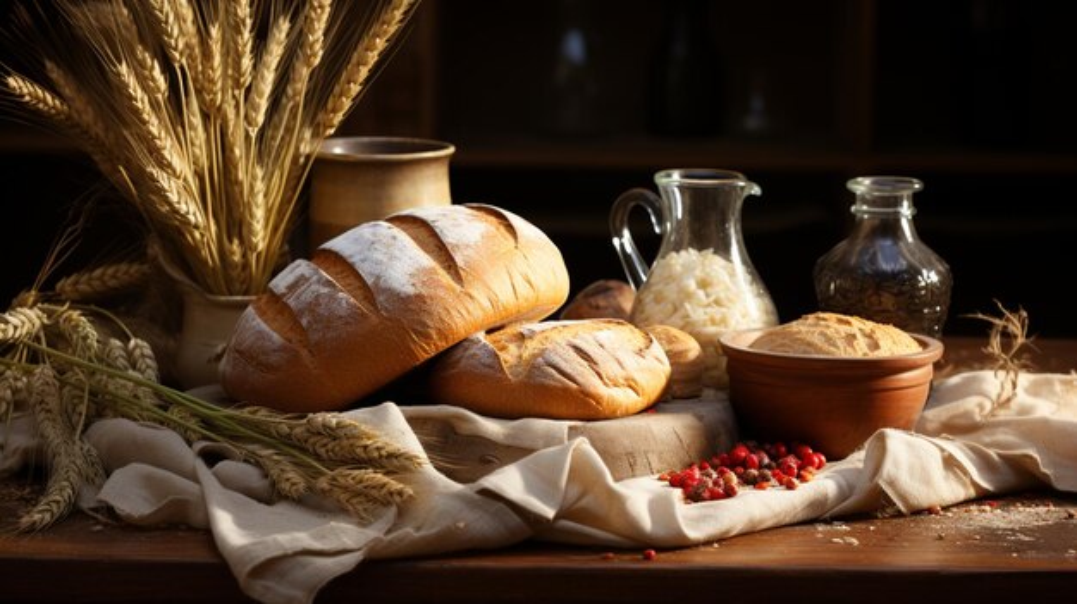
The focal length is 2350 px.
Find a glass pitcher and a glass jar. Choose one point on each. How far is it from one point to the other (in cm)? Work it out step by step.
Glass pitcher: at (694, 260), depth ≈ 195.4 cm
Glass jar: at (885, 262), depth ≈ 195.5 cm
Difference in the image plane ≈ 15.9 cm
Depth difference = 195.5 - 195.4 = 0.1 cm
Straight-line distance = √(difference in the image plane² + depth difference²) = √(15.9² + 0.1²) = 15.9 cm
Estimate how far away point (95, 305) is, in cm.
203.7
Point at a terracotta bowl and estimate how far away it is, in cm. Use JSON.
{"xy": [826, 393], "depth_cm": 177.5}
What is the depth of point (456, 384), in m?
1.767
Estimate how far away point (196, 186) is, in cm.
192.3
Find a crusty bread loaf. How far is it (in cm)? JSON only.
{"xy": [389, 305], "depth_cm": 176.7}
